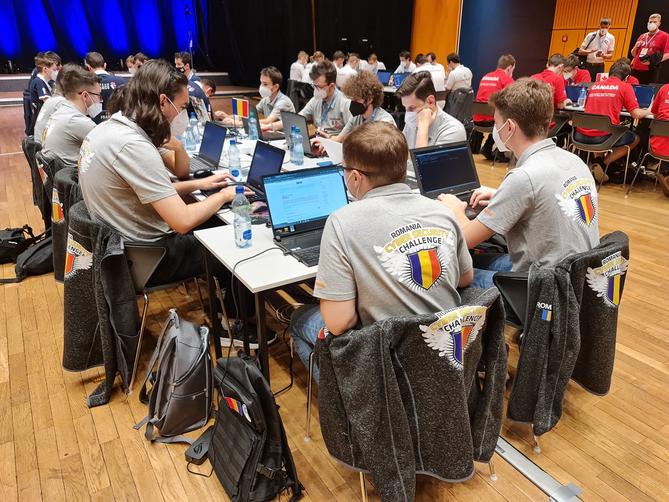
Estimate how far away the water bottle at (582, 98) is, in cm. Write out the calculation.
Edges: (584, 86), (579, 107)
Real size: about 24.2 cm
Size in the image = sqrt((584 - 579)^2 + (107 - 86)^2) = 22 px
Focal length: about 480 px
Distance = focal length * real size / size in the image = 480 * 24.2 / 22 = 528.0 cm
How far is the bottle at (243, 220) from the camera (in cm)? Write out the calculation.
Edges: (238, 185), (244, 248)
Real size: about 22.7 cm
Size in the image = sqrt((244 - 238)^2 + (248 - 185)^2) = 63 px
Distance = focal length * real size / size in the image = 480 * 22.7 / 63 = 173.0 cm
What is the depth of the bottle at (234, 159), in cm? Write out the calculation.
Edges: (232, 138), (236, 180)
Real size: about 23.0 cm
Size in the image = sqrt((236 - 232)^2 + (180 - 138)^2) = 42 px
Distance = focal length * real size / size in the image = 480 * 23.0 / 42 = 262.9 cm
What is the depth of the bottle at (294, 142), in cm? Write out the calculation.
Edges: (294, 125), (294, 164)
Real size: about 24.0 cm
Size in the image = 164 - 125 = 39 px
Distance = focal length * real size / size in the image = 480 * 24.0 / 39 = 295.4 cm
